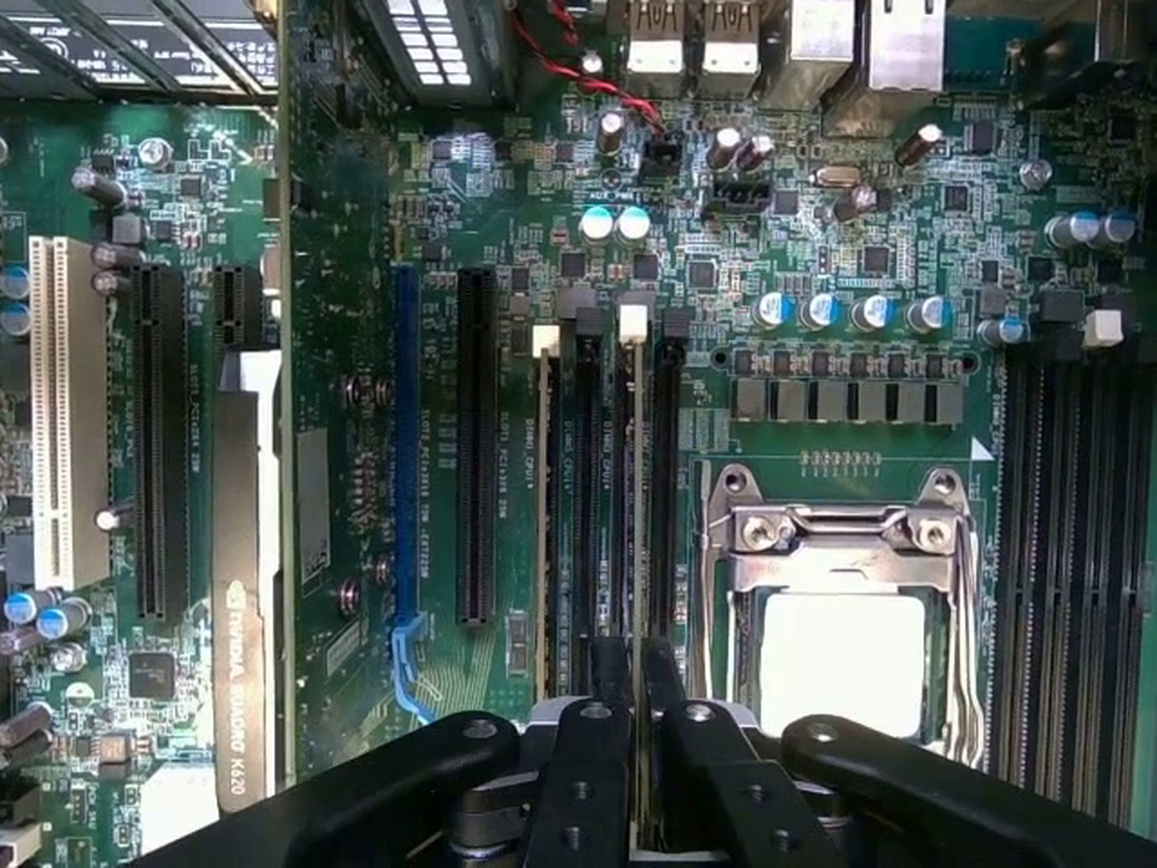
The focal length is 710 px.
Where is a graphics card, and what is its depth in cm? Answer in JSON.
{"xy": [244, 581], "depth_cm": 11.8}
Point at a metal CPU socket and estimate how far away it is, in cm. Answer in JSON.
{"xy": [843, 613], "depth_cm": 18.4}
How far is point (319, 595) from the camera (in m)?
0.128
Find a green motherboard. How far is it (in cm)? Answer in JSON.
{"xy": [364, 272], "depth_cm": 15.0}
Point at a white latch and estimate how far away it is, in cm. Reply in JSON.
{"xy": [633, 320], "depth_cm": 16.7}
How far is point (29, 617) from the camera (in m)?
0.178
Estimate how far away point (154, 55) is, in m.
0.160
